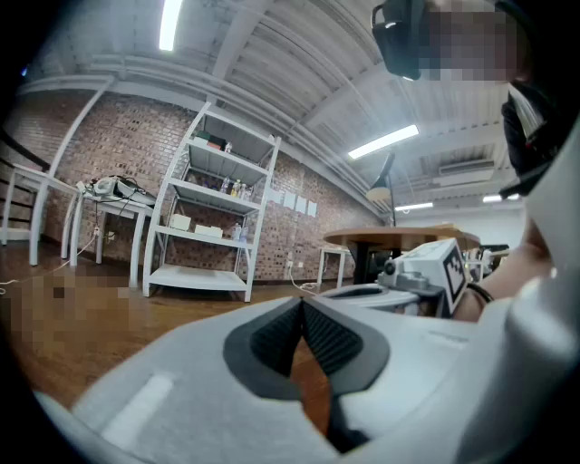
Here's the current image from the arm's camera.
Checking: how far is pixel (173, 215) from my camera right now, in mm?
Around 1010 mm.

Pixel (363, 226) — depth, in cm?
Around 367.7 cm.

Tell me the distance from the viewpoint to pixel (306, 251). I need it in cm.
Around 242.9 cm.

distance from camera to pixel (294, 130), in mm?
Around 1968 mm.

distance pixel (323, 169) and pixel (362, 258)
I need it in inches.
Around 101.4 in.

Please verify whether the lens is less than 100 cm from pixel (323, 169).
Nope.

